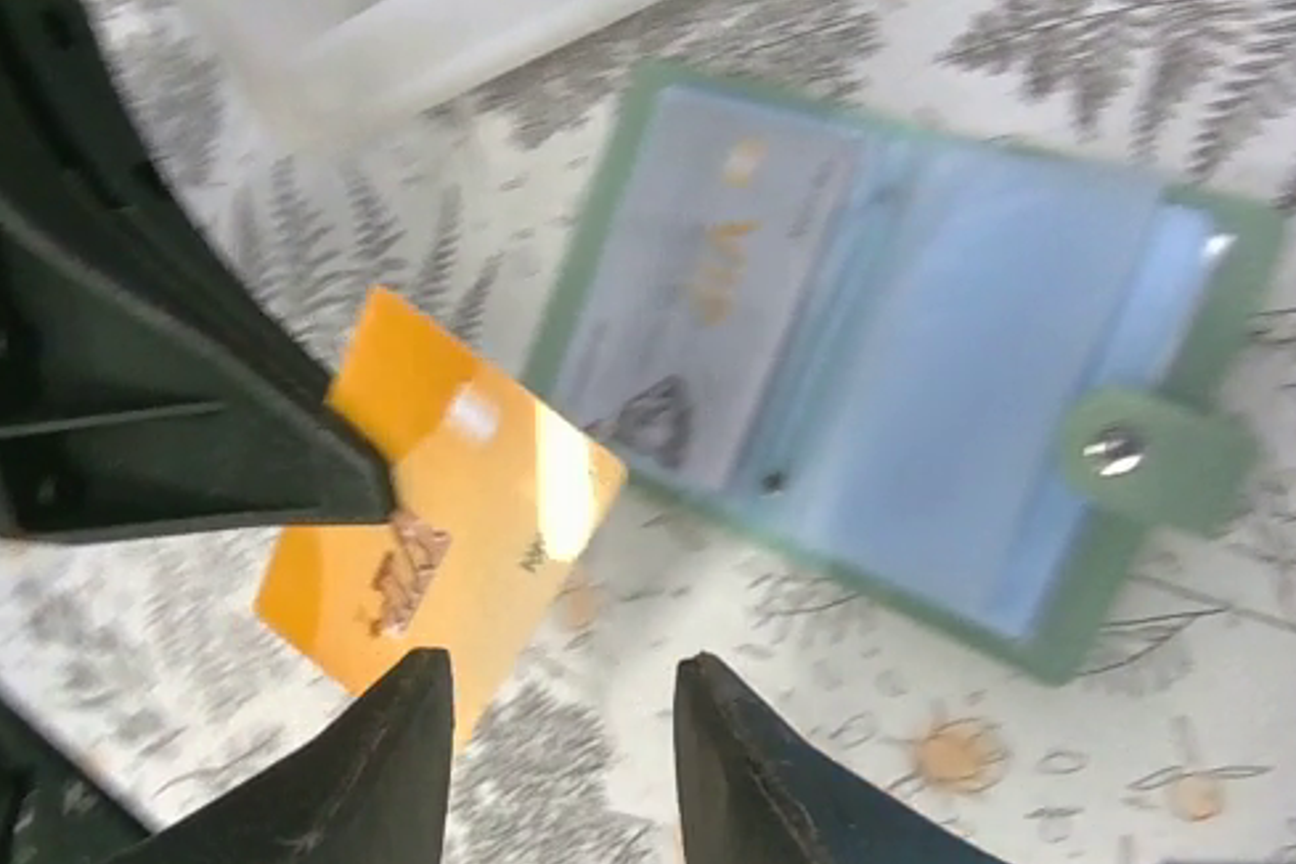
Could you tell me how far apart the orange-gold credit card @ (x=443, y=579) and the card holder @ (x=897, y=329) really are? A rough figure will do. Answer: Around 0.12 m.
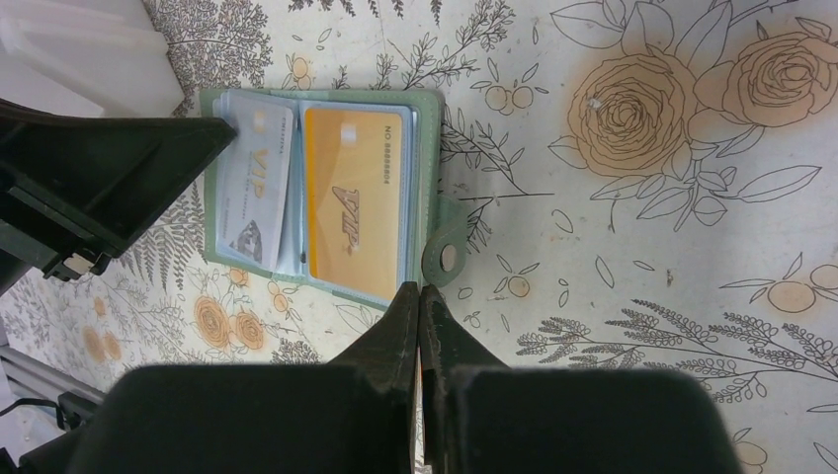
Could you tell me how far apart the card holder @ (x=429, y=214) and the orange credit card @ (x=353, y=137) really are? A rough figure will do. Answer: Around 0.05 m.
